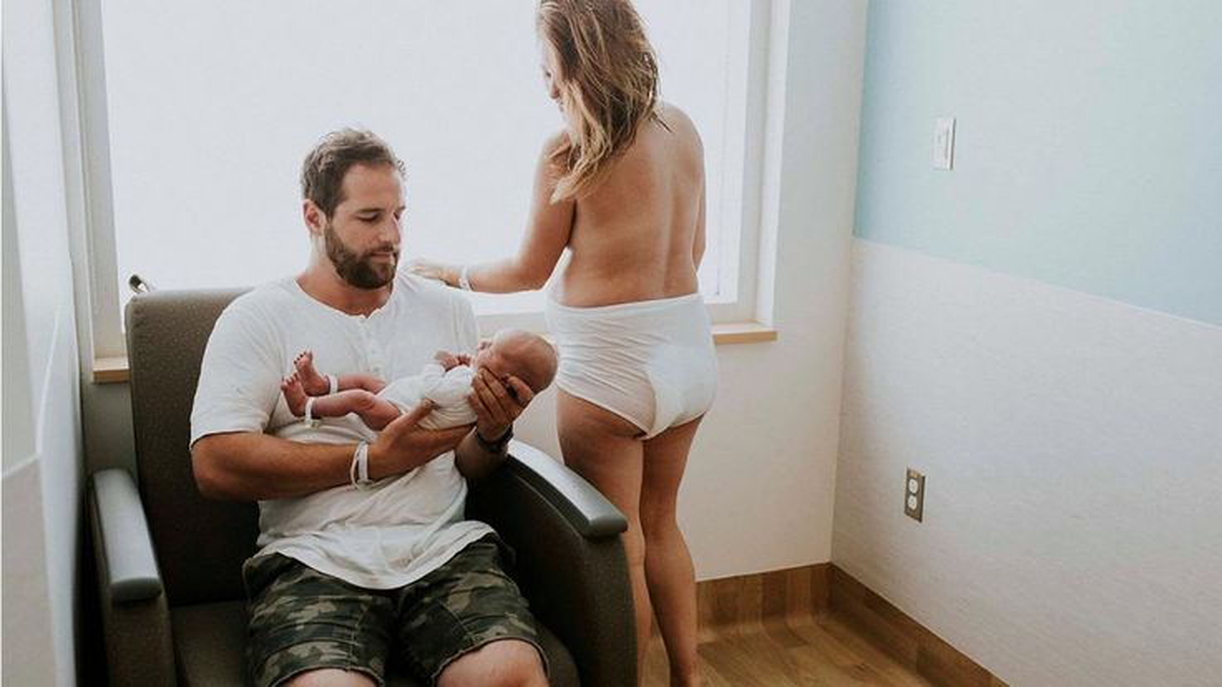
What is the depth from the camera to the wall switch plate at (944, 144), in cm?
266.0
